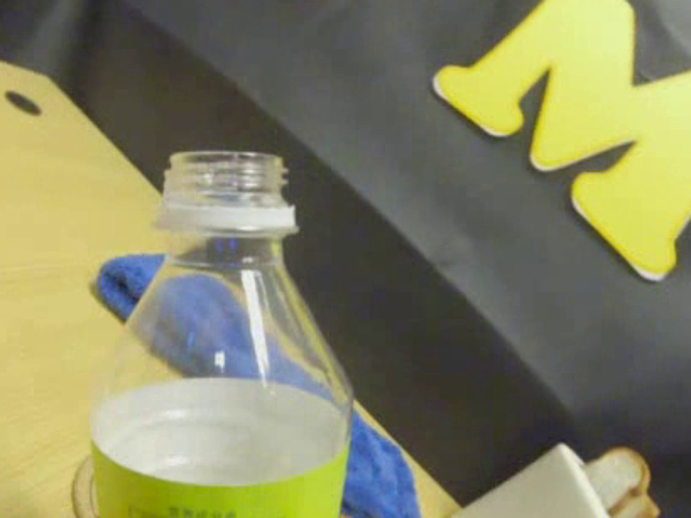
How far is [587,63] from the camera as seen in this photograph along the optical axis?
1.885ft

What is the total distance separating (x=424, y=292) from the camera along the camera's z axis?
584 mm

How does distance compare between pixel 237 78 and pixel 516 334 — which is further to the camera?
pixel 237 78

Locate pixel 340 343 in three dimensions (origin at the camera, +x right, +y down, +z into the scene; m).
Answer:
(-0.004, 0.106, 0.599)

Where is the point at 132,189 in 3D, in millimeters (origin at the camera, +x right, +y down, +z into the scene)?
(-254, -99, 617)

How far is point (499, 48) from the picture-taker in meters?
0.60

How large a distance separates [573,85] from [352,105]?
271 mm

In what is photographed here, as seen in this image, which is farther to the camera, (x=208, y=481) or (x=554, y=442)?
(x=554, y=442)

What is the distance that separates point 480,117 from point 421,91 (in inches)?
3.02

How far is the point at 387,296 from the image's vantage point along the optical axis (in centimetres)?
59.3

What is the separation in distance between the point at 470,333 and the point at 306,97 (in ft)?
1.20

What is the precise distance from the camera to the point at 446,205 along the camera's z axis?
1.933 ft

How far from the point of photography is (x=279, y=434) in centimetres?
9.5

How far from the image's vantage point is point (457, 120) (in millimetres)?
598

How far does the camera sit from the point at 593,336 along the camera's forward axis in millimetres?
539

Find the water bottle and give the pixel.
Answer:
(218, 464)

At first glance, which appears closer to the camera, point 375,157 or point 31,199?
point 31,199

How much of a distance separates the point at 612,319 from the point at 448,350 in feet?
0.62
